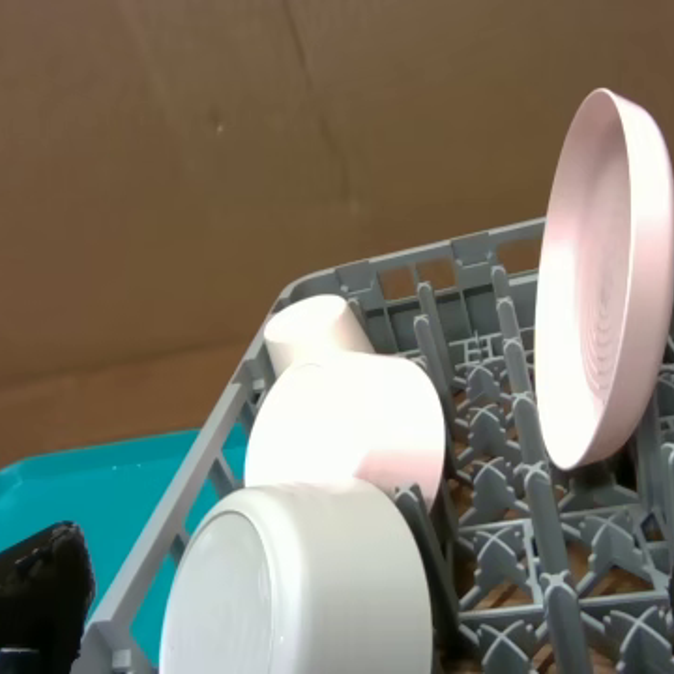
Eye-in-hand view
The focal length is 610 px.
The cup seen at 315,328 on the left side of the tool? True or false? true
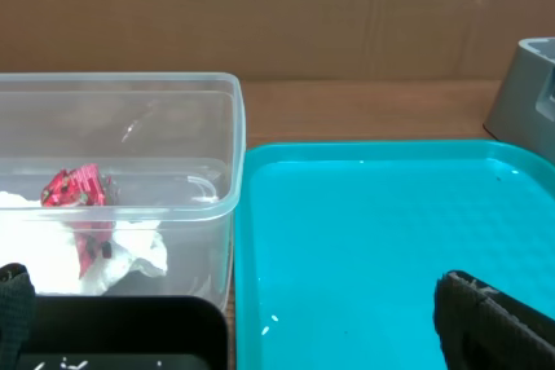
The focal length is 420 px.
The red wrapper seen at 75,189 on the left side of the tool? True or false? true
